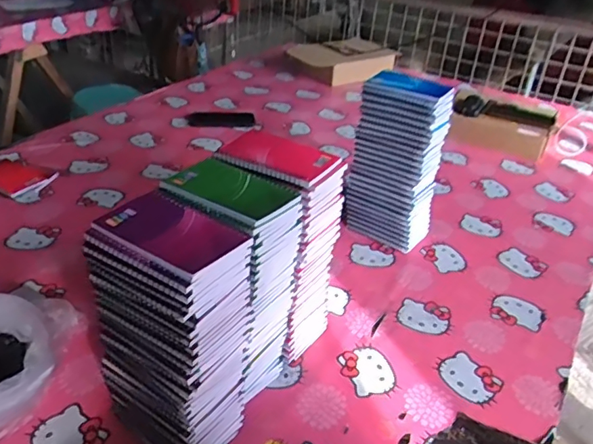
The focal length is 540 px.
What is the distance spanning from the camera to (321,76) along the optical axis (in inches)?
69.58

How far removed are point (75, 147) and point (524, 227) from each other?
1031 mm

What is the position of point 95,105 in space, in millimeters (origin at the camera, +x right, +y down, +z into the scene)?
(-855, -496, 2289)

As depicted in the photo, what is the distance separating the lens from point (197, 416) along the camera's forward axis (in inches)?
22.07

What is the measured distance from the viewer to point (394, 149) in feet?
3.053

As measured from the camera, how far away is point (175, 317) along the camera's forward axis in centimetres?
47.7

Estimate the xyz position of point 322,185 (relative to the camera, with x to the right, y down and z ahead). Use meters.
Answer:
(0.030, -0.042, 0.621)

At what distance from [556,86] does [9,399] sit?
2.025 metres

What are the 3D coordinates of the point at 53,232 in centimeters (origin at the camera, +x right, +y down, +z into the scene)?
(-44.5, 1.9, 98.6)

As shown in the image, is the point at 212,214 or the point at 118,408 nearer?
the point at 212,214

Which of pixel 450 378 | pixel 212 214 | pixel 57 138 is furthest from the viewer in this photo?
pixel 57 138

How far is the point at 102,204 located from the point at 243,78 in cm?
89.5

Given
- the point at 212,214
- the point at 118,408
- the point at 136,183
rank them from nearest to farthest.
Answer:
1. the point at 212,214
2. the point at 118,408
3. the point at 136,183

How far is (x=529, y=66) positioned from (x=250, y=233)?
1.873m

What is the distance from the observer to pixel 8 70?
248.1cm

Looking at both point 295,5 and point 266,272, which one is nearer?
point 266,272

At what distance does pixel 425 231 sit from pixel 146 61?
218.1cm

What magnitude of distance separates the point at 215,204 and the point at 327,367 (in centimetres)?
32.3

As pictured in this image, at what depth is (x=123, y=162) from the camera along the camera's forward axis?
1229 millimetres

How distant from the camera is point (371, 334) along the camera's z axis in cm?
81.3

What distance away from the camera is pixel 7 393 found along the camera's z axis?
1.921 feet

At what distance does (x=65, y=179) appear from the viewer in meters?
1.150

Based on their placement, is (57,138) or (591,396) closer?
(57,138)
